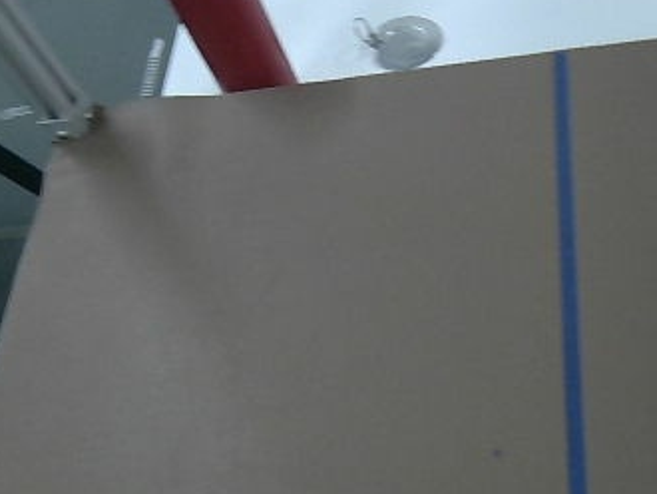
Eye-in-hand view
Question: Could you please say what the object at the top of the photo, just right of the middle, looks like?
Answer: A clear, round suction cup-like object.

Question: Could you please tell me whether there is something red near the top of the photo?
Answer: Yes, there is.

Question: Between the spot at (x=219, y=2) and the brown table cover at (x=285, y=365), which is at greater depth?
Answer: the spot at (x=219, y=2)

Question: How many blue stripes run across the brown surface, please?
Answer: One blue stripe.

